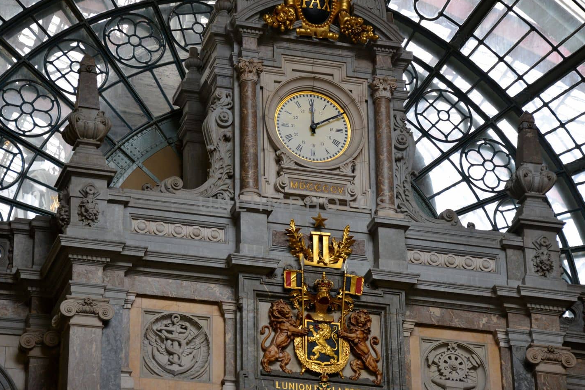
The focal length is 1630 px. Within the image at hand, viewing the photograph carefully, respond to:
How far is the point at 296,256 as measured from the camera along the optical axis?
3060 centimetres

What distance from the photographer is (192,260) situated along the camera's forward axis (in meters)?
29.9

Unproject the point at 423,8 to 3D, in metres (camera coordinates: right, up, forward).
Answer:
(3.10, 4.41, 38.42)

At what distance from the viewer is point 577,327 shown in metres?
32.7

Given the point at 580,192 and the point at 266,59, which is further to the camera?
the point at 580,192

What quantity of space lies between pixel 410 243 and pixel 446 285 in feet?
3.53

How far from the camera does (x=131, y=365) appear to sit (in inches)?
1150

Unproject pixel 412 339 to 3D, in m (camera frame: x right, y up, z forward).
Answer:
(2.28, -2.74, 30.93)

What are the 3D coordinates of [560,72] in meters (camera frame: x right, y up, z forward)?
(6.28, 2.88, 38.14)

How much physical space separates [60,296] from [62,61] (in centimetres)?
794

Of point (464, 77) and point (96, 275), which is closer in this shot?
point (96, 275)

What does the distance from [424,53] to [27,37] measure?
30.7 feet

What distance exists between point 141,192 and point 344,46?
5.39 meters

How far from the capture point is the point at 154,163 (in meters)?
35.4

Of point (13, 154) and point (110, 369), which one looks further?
point (13, 154)

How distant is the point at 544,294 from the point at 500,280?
2.96 feet

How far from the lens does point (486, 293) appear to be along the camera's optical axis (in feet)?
103

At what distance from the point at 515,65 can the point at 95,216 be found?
42.5 feet

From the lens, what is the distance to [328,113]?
3226cm

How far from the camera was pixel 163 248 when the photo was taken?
30.0 metres

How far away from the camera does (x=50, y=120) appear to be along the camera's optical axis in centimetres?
3557
